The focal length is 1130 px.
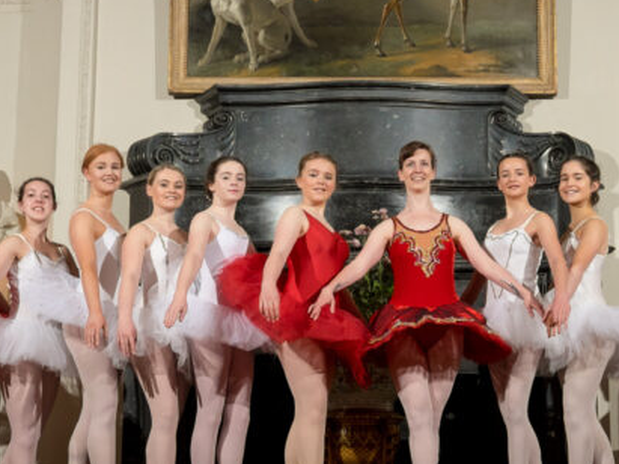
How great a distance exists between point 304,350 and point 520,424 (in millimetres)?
970

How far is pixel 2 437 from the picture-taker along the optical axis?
705 cm

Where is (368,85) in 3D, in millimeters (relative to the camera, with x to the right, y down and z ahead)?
(351, -875, 6727)

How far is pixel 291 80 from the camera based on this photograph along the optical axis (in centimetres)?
738

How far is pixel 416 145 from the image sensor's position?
4.76 metres

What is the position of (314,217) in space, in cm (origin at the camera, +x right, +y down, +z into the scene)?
(2, -6, 471)

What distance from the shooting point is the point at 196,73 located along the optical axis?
7.43 metres

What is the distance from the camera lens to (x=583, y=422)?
467 centimetres

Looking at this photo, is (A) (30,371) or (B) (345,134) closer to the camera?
(A) (30,371)

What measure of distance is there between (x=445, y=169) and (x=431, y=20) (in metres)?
1.32

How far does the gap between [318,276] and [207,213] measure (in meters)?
0.57

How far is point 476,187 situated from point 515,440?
2.12 metres

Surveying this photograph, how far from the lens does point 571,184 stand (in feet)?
16.4

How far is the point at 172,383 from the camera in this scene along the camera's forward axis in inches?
186

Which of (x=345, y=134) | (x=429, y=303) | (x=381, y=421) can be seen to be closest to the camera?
(x=429, y=303)

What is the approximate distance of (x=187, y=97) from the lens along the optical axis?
24.4 ft

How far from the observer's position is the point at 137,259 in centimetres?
470

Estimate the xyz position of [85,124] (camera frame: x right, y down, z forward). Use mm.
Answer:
(-1446, -694, 7405)

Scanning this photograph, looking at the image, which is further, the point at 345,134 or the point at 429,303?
the point at 345,134

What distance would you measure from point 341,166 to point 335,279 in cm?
224

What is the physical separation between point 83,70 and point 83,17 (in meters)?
0.37

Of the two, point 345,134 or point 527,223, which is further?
point 345,134

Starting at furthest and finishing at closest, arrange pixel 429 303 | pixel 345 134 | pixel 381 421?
pixel 345 134 → pixel 381 421 → pixel 429 303
